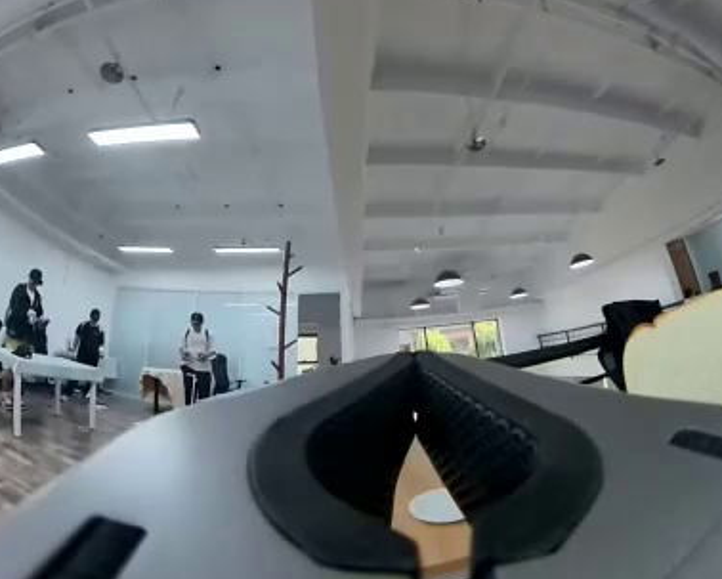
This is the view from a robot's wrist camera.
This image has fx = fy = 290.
Query: Who's farther from the camera here, the surface at 547,128 or the surface at 174,379?
Result: surface at 174,379
Query: Who's farther from the camera here, the surface at 312,230 or the surface at 405,163?
Result: surface at 312,230
Query: Who's farther from the camera here, the surface at 295,304 or the surface at 405,96?
Result: surface at 295,304
